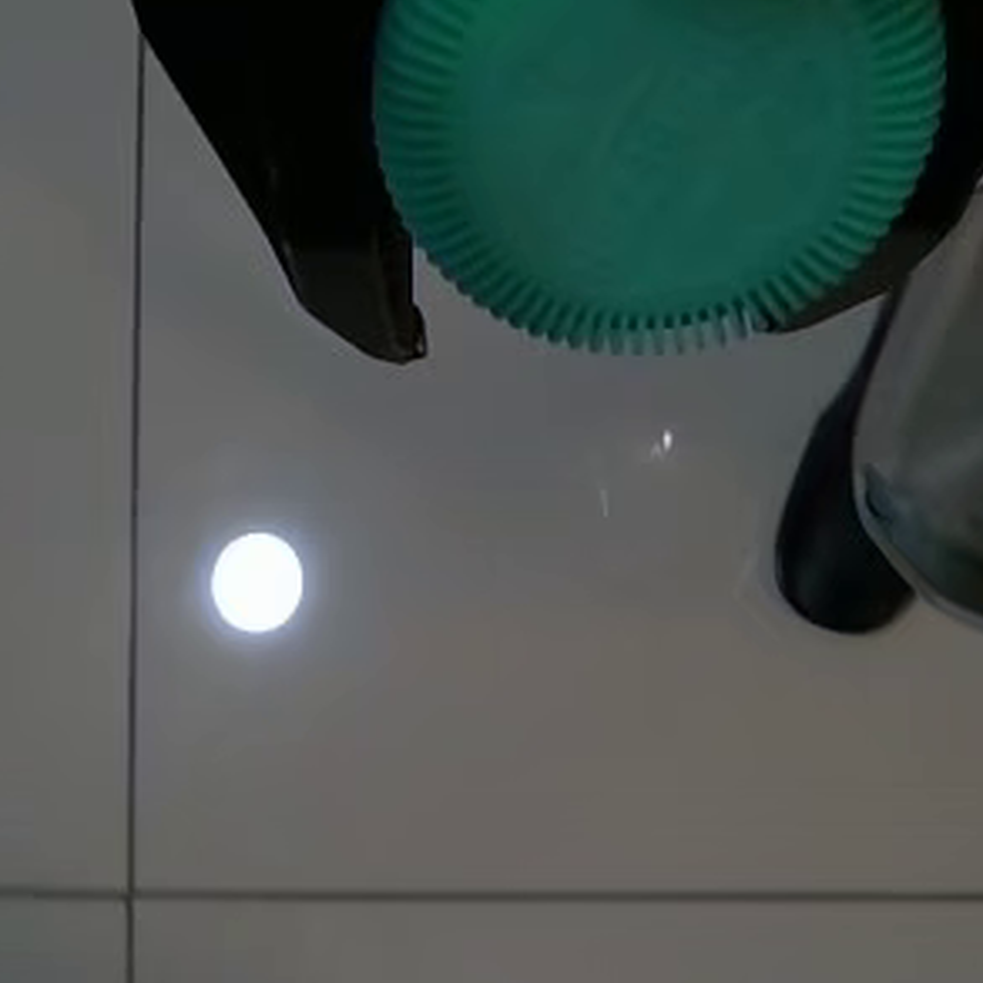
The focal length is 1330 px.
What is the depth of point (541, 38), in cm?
6.8
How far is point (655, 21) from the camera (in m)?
0.067
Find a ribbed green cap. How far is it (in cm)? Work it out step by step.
Location: (659, 45)
Endpoints: (377, 46), (944, 46)
Size in pixels = 944 − 377 = 567 px
Physical size ≈ 3.0 cm
Distance from the camera = focal length × physical size / size in pixels = 1330 × 3.0 / 567 = 7.0 cm
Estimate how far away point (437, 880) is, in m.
0.559
